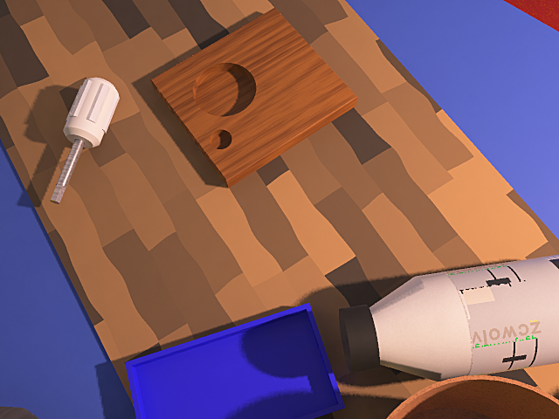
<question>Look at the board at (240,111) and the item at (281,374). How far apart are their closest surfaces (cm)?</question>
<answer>Around 8.1 centimeters</answer>
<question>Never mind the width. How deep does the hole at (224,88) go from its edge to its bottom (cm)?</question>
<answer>Around 0.9 centimeters</answer>
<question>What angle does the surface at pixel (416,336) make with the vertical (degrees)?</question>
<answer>Around 60 degrees</answer>
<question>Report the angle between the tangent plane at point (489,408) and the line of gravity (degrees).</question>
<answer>Around 12 degrees</answer>
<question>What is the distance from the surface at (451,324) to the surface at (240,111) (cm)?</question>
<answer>Around 17.9 centimeters</answer>
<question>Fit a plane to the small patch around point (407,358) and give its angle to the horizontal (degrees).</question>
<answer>Around 54 degrees</answer>
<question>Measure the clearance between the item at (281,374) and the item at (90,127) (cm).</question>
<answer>Around 9.8 centimeters</answer>
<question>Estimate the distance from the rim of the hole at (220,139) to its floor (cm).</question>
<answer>Around 0.5 centimeters</answer>
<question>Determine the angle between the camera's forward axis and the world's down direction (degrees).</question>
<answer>Around 22 degrees</answer>
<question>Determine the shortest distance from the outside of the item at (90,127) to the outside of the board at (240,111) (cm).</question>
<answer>Around 2.1 centimeters</answer>
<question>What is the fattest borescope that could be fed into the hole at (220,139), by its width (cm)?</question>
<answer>Around 1.3 centimeters</answer>
